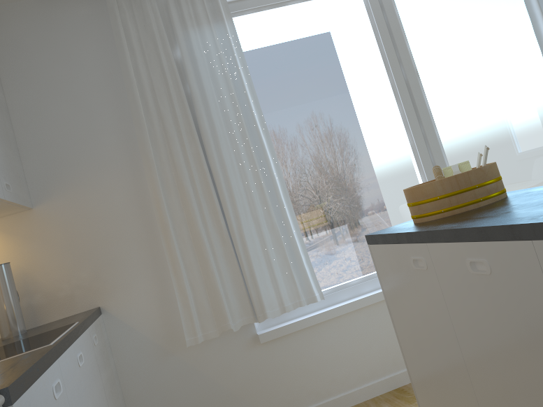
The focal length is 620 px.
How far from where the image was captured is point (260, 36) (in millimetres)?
3753

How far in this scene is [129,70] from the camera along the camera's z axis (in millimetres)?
3437

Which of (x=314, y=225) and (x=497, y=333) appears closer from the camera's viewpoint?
(x=497, y=333)

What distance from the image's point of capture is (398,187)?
3830 mm

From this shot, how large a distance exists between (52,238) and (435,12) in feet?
8.97

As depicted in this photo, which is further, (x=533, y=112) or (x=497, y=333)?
(x=533, y=112)

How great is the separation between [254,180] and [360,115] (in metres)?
0.84

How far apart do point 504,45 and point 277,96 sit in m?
1.61

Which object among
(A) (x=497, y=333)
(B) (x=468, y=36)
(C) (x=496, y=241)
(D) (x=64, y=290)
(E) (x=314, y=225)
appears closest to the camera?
(C) (x=496, y=241)

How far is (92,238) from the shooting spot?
11.2 feet

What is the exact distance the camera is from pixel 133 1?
3496 mm

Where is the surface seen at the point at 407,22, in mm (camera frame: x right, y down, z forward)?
(887, -1178, 3923)

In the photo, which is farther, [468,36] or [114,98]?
[468,36]

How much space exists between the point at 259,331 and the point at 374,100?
157cm

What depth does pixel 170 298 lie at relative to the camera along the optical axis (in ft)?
11.4

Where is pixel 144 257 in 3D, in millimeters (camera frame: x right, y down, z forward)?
(-693, 291, 3456)

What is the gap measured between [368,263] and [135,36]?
191 centimetres

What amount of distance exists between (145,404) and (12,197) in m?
1.29

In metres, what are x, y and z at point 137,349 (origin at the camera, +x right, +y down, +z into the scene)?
(-0.71, 0.77, 3.42)

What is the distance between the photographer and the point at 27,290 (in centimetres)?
335

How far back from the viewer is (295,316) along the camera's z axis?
363cm

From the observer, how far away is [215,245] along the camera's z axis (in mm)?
3438

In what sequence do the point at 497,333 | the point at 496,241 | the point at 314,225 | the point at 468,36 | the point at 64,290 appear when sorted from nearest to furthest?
the point at 496,241 → the point at 497,333 → the point at 64,290 → the point at 314,225 → the point at 468,36
